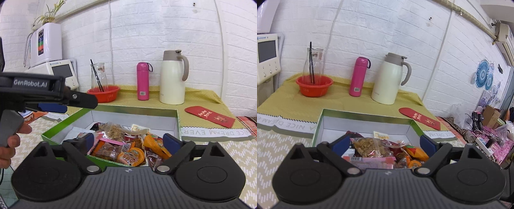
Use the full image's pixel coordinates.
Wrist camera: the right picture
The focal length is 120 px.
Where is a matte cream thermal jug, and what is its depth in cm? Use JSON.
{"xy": [388, 80], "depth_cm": 57.3}
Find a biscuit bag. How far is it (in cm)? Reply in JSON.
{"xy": [368, 145], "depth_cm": 23.8}
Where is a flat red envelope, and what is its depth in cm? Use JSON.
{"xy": [419, 118], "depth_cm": 57.6}
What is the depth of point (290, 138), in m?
0.222
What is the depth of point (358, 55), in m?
0.573
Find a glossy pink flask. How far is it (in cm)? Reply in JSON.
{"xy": [358, 76], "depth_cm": 55.3}
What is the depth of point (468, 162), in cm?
5.9
